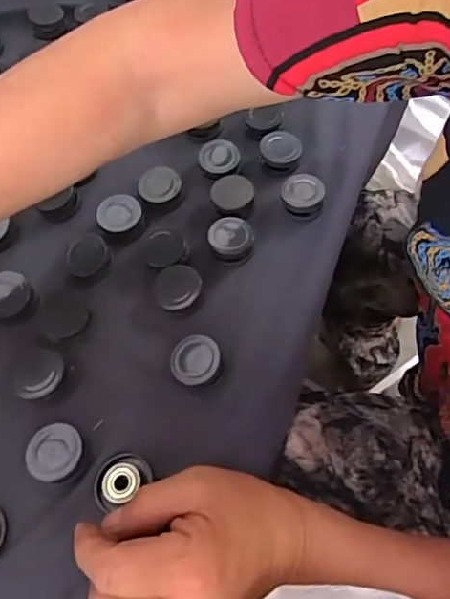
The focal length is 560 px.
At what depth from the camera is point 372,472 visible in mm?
389

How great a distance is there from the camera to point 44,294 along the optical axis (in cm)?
41.5

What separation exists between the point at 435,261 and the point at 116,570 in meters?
0.24

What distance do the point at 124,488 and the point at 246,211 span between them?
20.2 centimetres

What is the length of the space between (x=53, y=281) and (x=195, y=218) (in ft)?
0.37

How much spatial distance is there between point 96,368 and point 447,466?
0.26m

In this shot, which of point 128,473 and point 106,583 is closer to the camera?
point 106,583

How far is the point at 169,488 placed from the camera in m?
0.32

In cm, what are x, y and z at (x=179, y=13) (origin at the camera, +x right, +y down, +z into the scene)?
(-2.2, -14.1, 26.3)

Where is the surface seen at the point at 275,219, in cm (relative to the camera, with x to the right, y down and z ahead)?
(4.0, -6.3, 42.9)

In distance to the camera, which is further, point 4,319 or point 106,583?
point 4,319

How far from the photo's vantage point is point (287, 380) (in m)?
0.39

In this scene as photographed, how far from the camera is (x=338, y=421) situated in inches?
15.63

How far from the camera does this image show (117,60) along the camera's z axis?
276 mm

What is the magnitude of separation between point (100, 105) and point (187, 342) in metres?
0.16

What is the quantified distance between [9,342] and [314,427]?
217mm

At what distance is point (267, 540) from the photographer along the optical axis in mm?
307

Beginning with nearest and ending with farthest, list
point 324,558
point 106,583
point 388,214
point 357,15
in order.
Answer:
point 357,15 → point 106,583 → point 324,558 → point 388,214

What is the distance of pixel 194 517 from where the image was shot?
0.997ft

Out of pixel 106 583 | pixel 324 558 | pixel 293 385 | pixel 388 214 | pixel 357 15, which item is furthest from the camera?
pixel 388 214

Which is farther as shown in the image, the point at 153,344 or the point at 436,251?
the point at 153,344

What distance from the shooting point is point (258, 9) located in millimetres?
238

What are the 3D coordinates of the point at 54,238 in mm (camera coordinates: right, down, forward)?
(-126, -48, 431)
